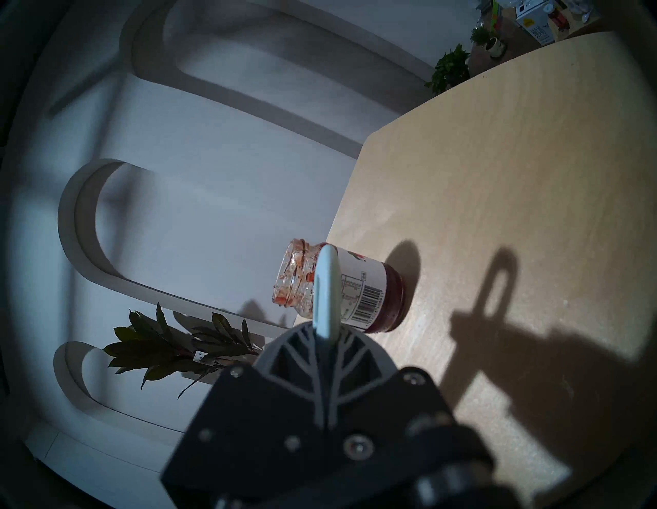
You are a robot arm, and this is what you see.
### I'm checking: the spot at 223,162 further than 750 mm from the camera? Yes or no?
yes

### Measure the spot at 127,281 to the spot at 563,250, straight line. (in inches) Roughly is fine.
83 in

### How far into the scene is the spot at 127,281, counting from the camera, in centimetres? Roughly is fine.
159 cm

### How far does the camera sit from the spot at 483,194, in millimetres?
141 mm

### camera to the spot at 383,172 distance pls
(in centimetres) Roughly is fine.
30 cm

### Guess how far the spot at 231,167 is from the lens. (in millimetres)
1410 mm

